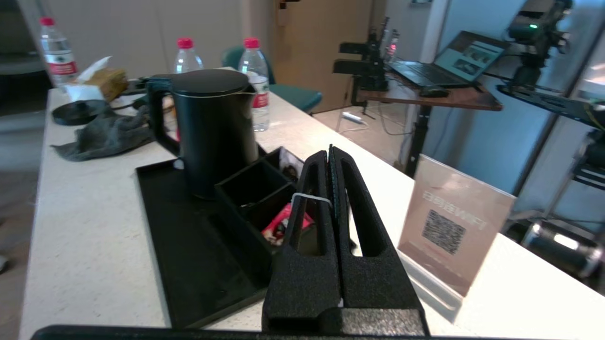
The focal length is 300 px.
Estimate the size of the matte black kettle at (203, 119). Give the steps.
Real size ≈ 21.1 cm
Edges: (198, 70), (212, 198)
Apparent size = √((212 - 198)² + (198 - 70)²) = 129 px
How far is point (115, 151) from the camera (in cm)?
62.4
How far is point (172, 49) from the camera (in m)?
1.903
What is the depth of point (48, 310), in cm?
34.4
